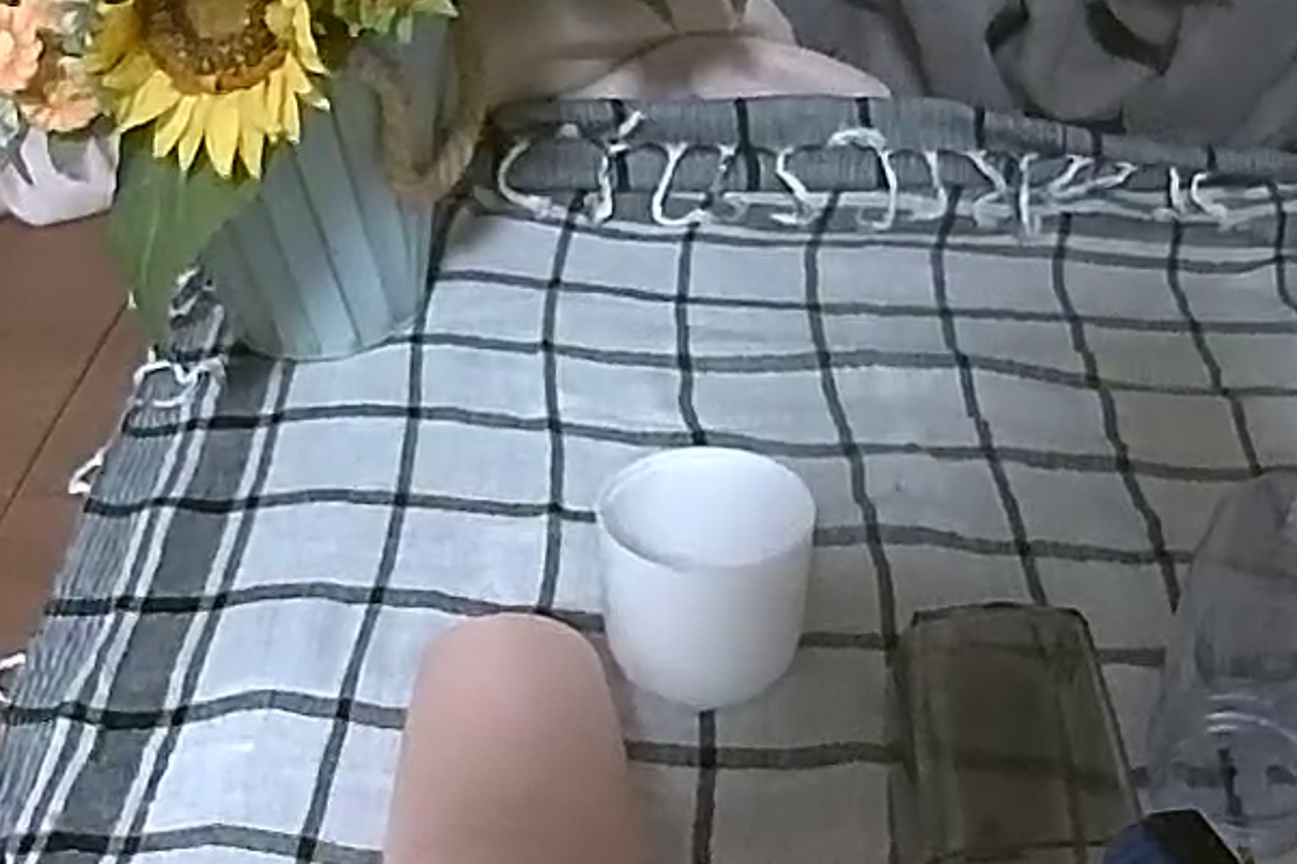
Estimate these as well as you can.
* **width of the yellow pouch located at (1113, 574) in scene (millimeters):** yellow pouch not found
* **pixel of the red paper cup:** no red paper cup in view
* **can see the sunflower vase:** yes
